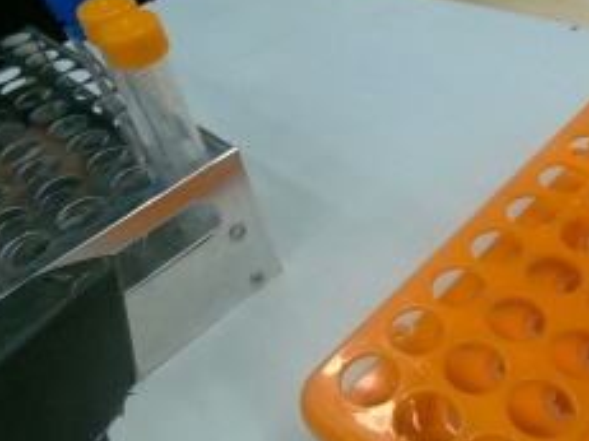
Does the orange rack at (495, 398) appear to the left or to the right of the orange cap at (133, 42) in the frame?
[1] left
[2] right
[2]
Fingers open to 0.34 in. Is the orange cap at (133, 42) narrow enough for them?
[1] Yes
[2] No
[2]
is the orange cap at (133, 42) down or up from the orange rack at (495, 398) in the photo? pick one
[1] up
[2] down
[1]
